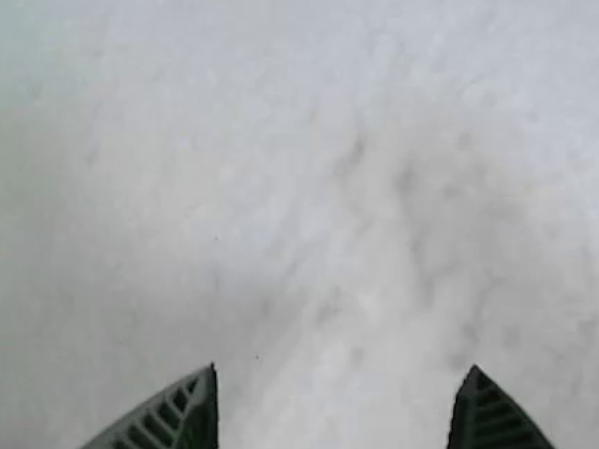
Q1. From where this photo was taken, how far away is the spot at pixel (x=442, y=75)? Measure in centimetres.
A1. 24.1

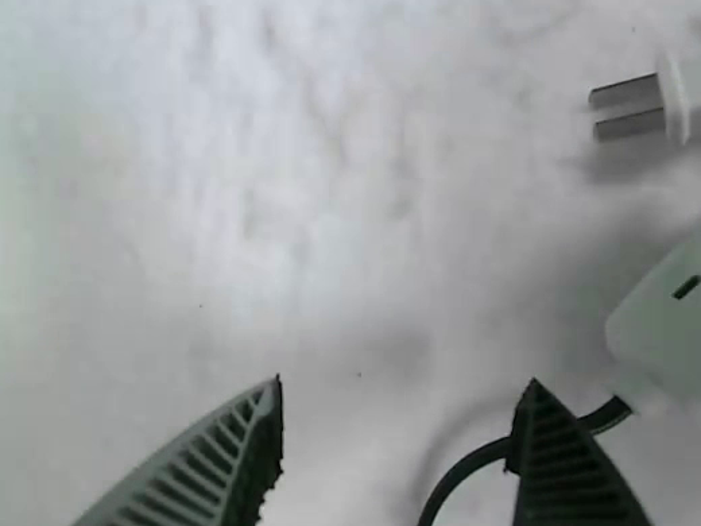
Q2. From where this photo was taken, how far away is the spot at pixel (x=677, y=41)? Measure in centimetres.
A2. 16.2

